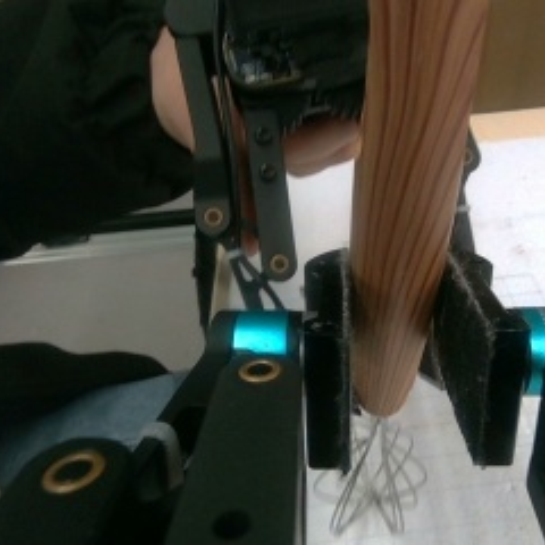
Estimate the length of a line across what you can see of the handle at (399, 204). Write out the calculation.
Actual size ≈ 1.6 cm
Edges: (356, 200), (453, 209)
Size in pixels = √((453 − 356)² + (209 − 200)²) = 97 px
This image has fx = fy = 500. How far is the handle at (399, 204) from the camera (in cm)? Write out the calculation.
Distance = focal length × actual size / size in pixels = 500 × 1.6 / 97 = 8.2 cm
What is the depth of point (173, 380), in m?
0.423
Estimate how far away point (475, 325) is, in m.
0.076
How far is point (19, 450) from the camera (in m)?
0.370
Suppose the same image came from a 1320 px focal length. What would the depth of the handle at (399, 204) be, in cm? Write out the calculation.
Distance = focal length × actual size / size in pixels = 1320 × 1.6 / 97 = 21.8 cm
